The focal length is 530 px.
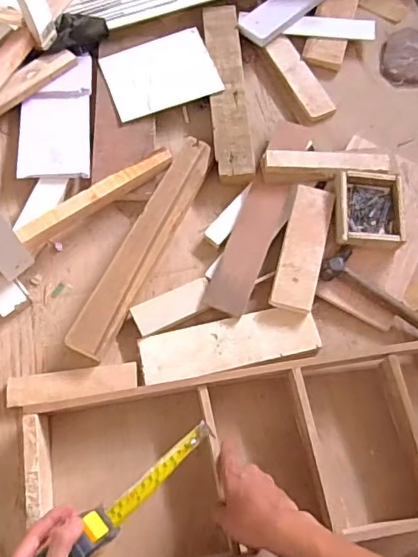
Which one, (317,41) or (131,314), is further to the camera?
(317,41)

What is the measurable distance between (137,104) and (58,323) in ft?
1.257

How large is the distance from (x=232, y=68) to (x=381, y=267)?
16.21 inches

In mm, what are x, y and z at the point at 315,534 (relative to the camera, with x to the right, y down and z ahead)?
(96, 230, 491)

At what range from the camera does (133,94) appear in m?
0.870

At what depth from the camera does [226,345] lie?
729 mm

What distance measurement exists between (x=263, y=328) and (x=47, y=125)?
0.485m

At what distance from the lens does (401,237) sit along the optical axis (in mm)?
754

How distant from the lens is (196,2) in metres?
0.935

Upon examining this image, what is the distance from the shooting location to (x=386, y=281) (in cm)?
77.7

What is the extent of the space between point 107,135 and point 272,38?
1.125 ft

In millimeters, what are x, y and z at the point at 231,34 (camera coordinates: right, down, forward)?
(39, -427, 908)

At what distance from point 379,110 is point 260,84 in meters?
0.207

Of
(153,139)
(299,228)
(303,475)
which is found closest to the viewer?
(303,475)

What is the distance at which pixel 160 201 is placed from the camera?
2.592 ft

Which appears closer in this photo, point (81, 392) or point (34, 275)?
point (81, 392)

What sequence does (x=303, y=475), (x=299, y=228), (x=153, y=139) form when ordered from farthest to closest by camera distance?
(x=153, y=139) > (x=299, y=228) > (x=303, y=475)

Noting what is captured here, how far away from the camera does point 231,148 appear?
0.828 meters

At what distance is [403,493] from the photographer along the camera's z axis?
67.3 cm

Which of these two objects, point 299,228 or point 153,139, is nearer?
point 299,228

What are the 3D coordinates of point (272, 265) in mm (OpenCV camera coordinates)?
(93, -19, 782)

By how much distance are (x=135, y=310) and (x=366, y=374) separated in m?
0.325

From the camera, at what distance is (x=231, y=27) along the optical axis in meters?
0.916
